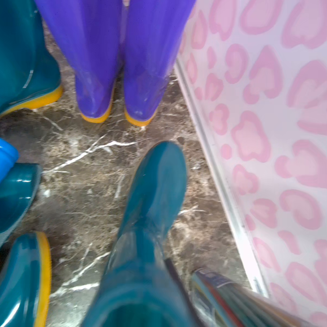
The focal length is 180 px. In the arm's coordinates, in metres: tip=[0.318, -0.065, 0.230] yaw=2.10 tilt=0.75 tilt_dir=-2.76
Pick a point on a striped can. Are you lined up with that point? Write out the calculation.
Striped can: at (221, 291)
Going straight down, the gripper lands at: (123, 234)
Error right in the image ≈ 0.126 m
Error up in the image ≈ -0.061 m
Image right, in the arm's axes = (cos(yaw), sin(yaw)) = (cos(2.10), sin(2.10)) = (-0.505, 0.863)
Image up, in the arm's axes = (-sin(yaw), cos(yaw)) = (-0.863, -0.505)
Move = error right × image right + error up × image up = 0.126 × (-0.505, 0.863) + (-0.061) × (-0.863, -0.505) = (-0.011, 0.140) m
Target = tip + move = (0.318, -0.065) + (-0.011, 0.140) = (0.307, 0.075) m
Length of the move = √((-0.011)² + 0.140²) = 0.140 m
Lined up (within 0.02 m)? 0.140 ≥ 0.02, so no
